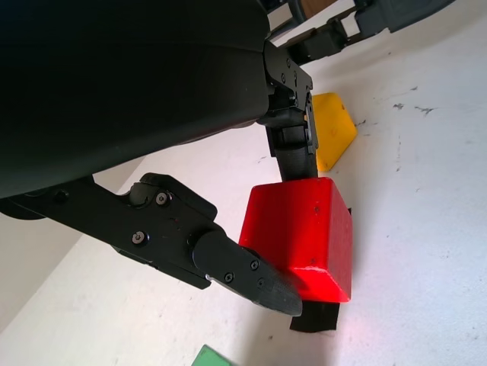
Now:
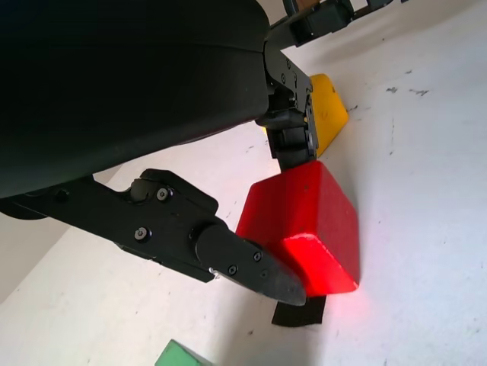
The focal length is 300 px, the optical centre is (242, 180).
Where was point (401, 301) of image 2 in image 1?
[407, 310]
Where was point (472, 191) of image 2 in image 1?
[473, 208]
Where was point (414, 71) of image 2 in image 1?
[419, 88]
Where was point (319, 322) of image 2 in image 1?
[334, 328]
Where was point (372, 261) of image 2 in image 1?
[381, 273]
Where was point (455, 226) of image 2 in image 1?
[456, 241]
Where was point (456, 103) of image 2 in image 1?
[458, 122]
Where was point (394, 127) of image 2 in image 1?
[400, 144]
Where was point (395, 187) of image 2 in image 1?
[401, 202]
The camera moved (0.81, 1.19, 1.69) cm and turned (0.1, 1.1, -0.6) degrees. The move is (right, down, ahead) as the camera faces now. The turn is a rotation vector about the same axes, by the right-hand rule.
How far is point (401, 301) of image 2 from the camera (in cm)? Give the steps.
In image 1: (407, 310)
Lens distortion: small
With the camera's turn undone = (407, 310) rotated by (-0.1, -1.1, 0.6) degrees = (398, 311)
Disparity in y = 311 − 301 = 10 px
Pixels from centre = 311 − 180 = 131 px
Depth = (focal length × move down − pixels from centre × move ahead) / disparity = (300 × 1.19 − 131 × 1.69) / 10 = (357 − 221.39) / 10 = 135.61 / 10 = 13.6 cm
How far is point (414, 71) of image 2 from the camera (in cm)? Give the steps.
In image 1: (419, 88)
Lens distortion: small
With the camera's turn undone = (419, 88) rotated by (-0.1, -1.1, 0.6) degrees = (412, 91)
Disparity in y = 91 − 71 = 20 px
Pixels from centre = 91 − 180 = -89 px
Depth = (focal length × move down − pixels from centre × move ahead) / disparity = (300 × 1.19 − (-89) × 1.69) / 20 = (357 − (-150.41)) / 20 = 507.41 / 20 = 25.4 cm
